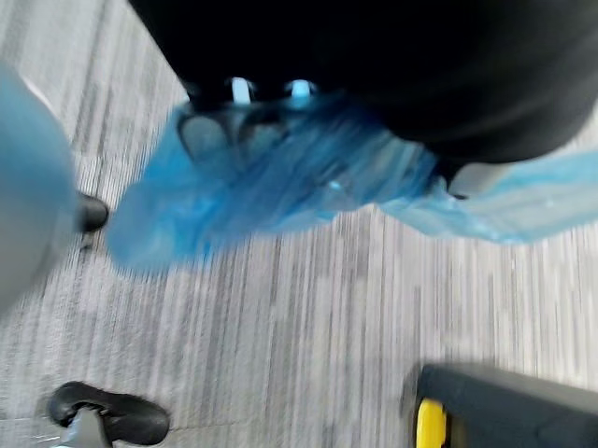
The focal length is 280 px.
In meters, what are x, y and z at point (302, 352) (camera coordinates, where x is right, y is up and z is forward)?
(-0.013, -0.259, 0.614)

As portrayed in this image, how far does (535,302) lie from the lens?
1022mm

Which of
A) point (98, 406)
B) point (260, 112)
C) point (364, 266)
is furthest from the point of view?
point (364, 266)

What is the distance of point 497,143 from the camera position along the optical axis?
0.067 m

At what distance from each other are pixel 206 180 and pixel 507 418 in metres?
0.686

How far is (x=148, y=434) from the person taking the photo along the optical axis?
0.479 meters

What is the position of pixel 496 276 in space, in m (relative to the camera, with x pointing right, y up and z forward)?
(0.618, -0.144, 0.935)

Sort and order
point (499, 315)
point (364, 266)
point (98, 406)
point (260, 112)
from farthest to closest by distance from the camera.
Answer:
point (499, 315) → point (364, 266) → point (98, 406) → point (260, 112)

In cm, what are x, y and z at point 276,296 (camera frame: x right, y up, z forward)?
(-6.8, -13.5, 60.2)

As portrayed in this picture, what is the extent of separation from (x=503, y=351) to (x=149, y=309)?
1.017 m

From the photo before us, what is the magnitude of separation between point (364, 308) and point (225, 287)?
340 mm

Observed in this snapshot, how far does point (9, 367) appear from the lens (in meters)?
0.426

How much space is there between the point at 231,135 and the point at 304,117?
0.072 ft

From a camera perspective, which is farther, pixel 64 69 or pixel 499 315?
pixel 499 315

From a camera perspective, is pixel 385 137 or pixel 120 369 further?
pixel 120 369

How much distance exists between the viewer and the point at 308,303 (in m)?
0.632

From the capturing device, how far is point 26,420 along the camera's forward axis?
42.7cm

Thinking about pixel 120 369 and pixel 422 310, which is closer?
pixel 120 369

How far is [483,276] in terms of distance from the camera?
906 millimetres

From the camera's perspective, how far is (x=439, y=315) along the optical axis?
802mm

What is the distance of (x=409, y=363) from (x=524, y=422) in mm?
270

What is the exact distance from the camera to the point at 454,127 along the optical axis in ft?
0.215

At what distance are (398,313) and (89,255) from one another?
26.83 inches
